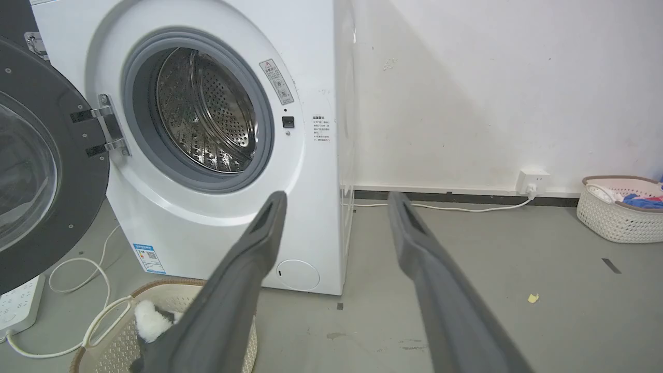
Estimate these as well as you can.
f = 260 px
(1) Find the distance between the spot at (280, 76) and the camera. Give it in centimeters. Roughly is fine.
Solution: 45 cm
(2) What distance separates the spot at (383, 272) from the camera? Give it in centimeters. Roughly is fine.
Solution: 76 cm
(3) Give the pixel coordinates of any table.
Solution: I can't tell, because I don't see any table.
